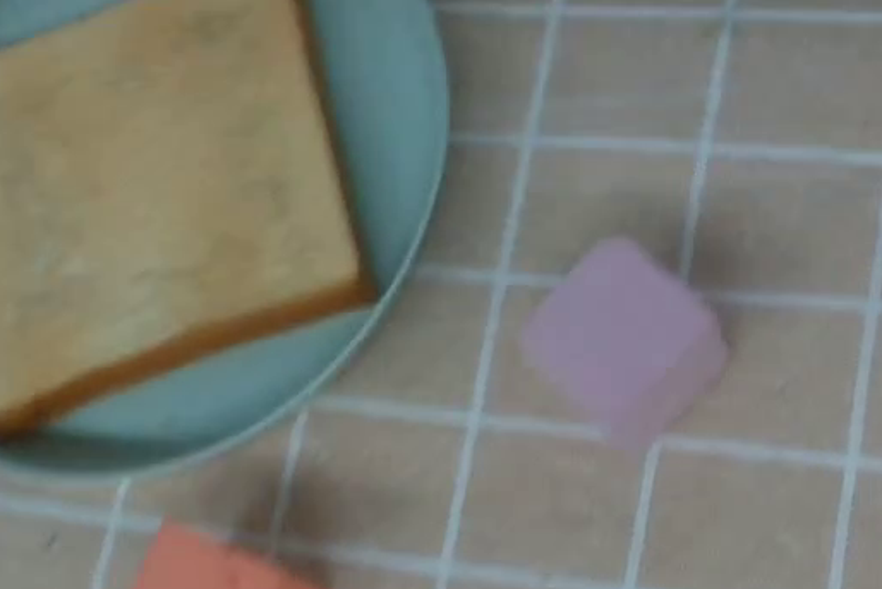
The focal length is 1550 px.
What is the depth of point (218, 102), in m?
0.436
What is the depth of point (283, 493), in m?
0.418
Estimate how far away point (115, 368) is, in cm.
42.5
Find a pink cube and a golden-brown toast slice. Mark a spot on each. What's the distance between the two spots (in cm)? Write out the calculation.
Pink cube: pixel (623, 344), depth ≈ 36.6 cm
Golden-brown toast slice: pixel (158, 244), depth ≈ 42.9 cm
Gap in the image plane ≈ 12.5 cm
Depth gap = 42.9 - 36.6 = 6.3 cm
Straight-line distance = sqrt(gap in the image plane^2 + depth gap^2) = sqrt(12.5^2 + 6.3^2) = 14.0 cm
